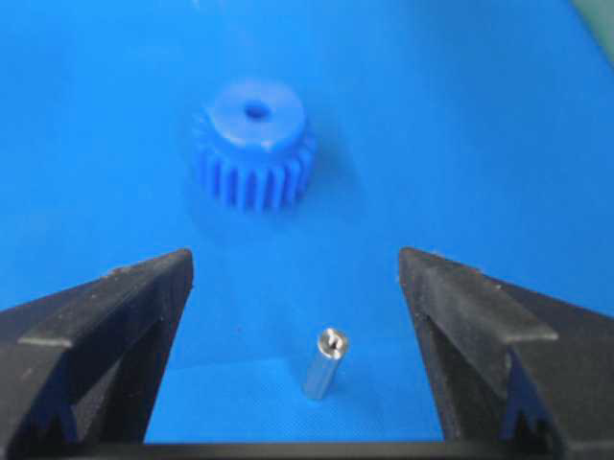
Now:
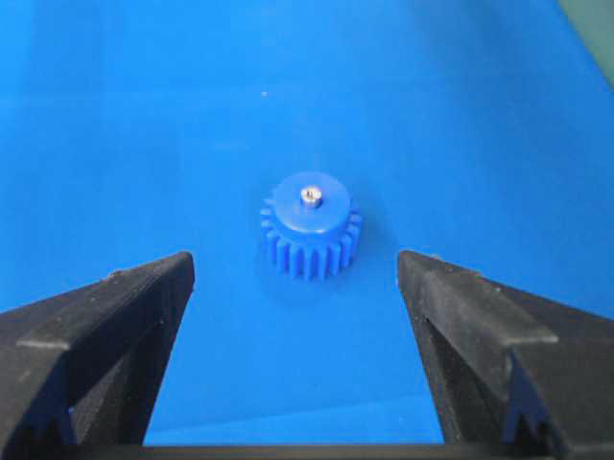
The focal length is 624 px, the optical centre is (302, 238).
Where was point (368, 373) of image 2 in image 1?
[321, 319]
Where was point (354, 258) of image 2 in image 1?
[305, 186]
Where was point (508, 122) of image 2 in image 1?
[479, 50]
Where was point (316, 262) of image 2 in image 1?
[261, 188]
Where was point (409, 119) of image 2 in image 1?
[369, 41]
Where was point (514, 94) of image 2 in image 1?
[485, 22]
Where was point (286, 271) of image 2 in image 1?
[223, 199]
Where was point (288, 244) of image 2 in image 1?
[227, 166]
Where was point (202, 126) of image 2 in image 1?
[128, 37]
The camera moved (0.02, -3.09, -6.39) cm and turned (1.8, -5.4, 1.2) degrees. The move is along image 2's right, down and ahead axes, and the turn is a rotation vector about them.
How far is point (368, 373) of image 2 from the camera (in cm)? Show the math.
In image 1: (321, 319)
Lens distortion: small
With the camera's turn undone = (321, 319) rotated by (-1.8, 5.4, -1.2) degrees = (382, 339)
Shift in y = 339 − 373 = -34 px
Pixels from centre = 339 − 238 = 101 px
Depth = (focal length × move down − pixels from centre × move ahead) ÷ shift = (624 × (-3.09) − 101 × (-6.39)) ÷ (-34) = (-1928.16 − (-645.39)) ÷ (-34) = -1282.77 ÷ (-34) = 37.7 cm
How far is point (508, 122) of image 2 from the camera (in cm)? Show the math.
In image 1: (479, 50)
Lens distortion: small
With the camera's turn undone = (479, 50) rotated by (-1.8, 5.4, -1.2) degrees = (539, 61)
Shift in y = 61 − 122 = -61 px
Pixels from centre = 61 − 238 = -177 px
Depth = (focal length × move down − pixels from centre × move ahead) ÷ shift = (624 × (-3.09) − (-177) × (-6.39)) ÷ (-61) = (-1928.16 − 1131.03) ÷ (-61) = -3059.19 ÷ (-61) = 50.2 cm
